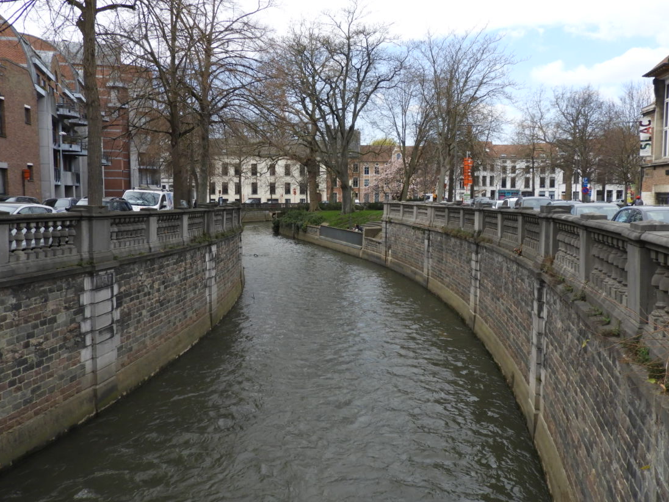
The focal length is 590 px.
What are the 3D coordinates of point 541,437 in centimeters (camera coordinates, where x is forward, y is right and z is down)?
(863, 303, 273)

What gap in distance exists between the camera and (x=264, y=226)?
6557 cm

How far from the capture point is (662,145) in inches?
1325

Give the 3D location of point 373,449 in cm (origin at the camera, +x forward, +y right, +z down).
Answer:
(909, 60, 304)

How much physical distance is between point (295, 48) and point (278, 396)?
106 ft

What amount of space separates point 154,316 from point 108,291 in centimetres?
211

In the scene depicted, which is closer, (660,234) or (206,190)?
(660,234)

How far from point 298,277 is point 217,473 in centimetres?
1809

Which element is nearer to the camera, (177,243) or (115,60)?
(177,243)

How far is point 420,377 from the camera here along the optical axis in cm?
1235

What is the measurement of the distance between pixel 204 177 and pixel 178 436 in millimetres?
14910

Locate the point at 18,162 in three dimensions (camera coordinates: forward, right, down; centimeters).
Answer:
(3433, -1801, -506)

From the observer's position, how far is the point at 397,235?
29650mm

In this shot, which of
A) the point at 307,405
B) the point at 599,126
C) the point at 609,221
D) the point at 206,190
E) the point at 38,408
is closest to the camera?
the point at 609,221

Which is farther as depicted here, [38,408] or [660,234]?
[38,408]

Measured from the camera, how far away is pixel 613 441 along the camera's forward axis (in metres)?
5.09

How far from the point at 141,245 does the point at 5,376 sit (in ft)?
15.4

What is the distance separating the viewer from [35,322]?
8.80m

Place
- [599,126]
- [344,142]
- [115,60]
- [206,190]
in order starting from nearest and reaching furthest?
[115,60] → [206,190] → [344,142] → [599,126]

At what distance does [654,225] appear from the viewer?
4.77 m

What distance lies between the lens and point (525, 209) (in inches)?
475

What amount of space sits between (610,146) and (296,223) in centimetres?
3024

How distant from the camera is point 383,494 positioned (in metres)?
7.83
